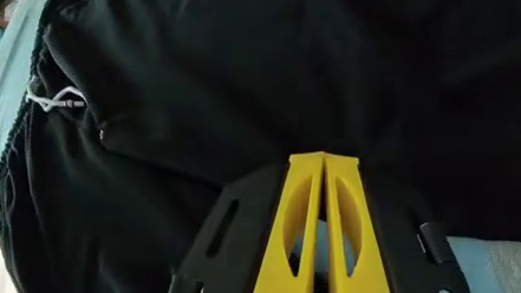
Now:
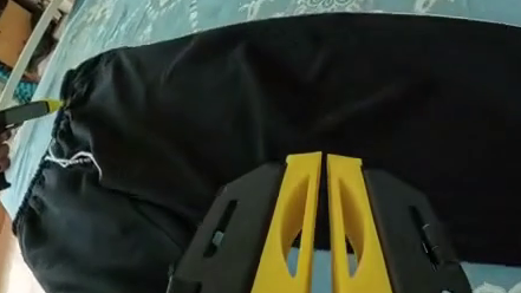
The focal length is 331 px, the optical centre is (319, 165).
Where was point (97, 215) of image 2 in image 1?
[99, 182]
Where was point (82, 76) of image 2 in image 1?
[69, 3]
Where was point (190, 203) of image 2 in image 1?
[250, 170]
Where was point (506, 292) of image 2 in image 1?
out of view
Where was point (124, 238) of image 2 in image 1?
[145, 214]
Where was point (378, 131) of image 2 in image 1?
[519, 93]
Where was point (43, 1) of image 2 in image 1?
out of view
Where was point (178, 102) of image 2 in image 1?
[214, 33]
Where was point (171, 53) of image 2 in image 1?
out of view
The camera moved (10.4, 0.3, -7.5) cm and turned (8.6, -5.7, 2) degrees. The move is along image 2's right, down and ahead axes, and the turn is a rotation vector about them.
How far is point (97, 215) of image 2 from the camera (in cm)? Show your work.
In image 1: (99, 182)
Lens distortion: too large to triangulate
Depth ≈ 37.8 cm
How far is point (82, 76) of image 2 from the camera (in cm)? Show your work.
In image 1: (69, 3)
Lens distortion: too large to triangulate
Depth ≈ 55.2 cm
